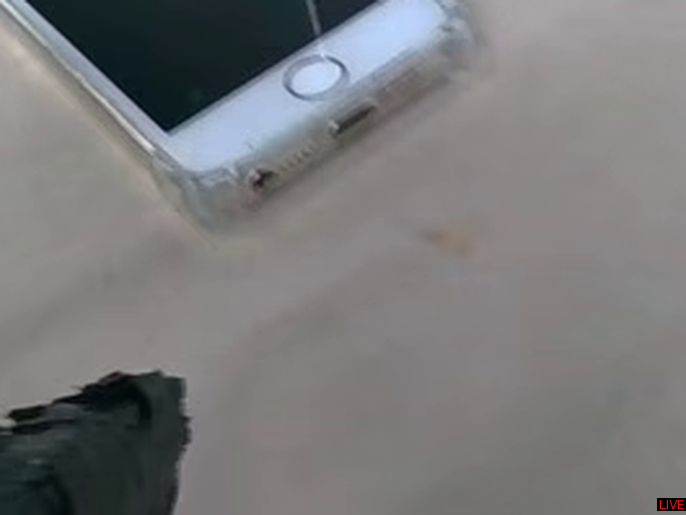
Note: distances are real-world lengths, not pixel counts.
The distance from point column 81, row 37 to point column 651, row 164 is 107 mm.
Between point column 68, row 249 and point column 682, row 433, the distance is 99 mm.
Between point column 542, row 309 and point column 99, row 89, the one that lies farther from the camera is point column 99, row 89.
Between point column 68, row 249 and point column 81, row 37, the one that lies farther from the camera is point column 81, row 37.
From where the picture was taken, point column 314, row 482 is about 130 mm away.
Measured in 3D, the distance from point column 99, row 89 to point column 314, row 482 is 91 mm.
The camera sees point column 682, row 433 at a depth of 124 mm.
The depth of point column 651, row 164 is 155 mm.
